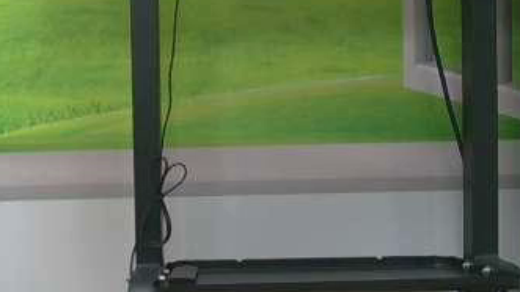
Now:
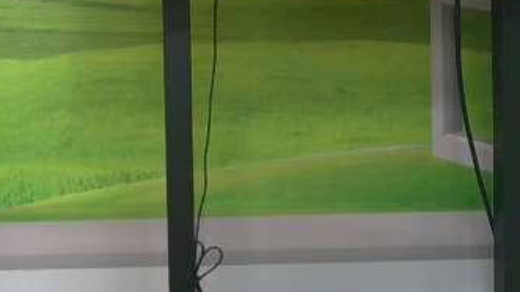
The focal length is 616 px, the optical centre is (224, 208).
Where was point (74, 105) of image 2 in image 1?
[45, 36]
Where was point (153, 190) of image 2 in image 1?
[123, 121]
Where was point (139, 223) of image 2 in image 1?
[109, 154]
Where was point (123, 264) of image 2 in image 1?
[93, 195]
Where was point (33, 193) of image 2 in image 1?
[4, 124]
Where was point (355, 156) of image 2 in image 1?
[326, 86]
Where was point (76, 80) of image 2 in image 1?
[46, 11]
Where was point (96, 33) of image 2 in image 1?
out of view
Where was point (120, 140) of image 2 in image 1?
[90, 71]
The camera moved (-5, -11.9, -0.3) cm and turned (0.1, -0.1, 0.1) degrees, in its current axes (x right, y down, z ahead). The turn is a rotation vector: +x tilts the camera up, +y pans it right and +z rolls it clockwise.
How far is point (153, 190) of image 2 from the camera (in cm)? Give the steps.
Same point in image 1: (123, 121)
Lens distortion: small
With the camera's turn undone = (123, 121) rotated by (-0.1, 0.1, -0.1) degrees = (124, 122)
Shift in y = 122 - 190 = -68 px
Pixels from centre = 122 - 208 = -86 px
Depth = (focal length × move down - pixels from centre × move ahead) / shift = (616 × (-11.9) - (-86) × (-0.3)) / (-68) = (-7330.4 - 25.8) / (-68) = -7356.2 / (-68) = 108.2 cm
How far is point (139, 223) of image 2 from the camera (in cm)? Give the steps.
Same point in image 1: (109, 154)
Lens distortion: small
With the camera's turn undone = (109, 154) rotated by (-0.1, 0.1, -0.1) degrees = (110, 155)
Shift in y = 155 - 223 = -68 px
Pixels from centre = 155 - 208 = -53 px
Depth = (focal length × move down - pixels from centre × move ahead) / shift = (616 × (-11.9) - (-53) × (-0.3)) / (-68) = (-7330.4 - 15.9) / (-68) = -7346.3 / (-68) = 108.0 cm
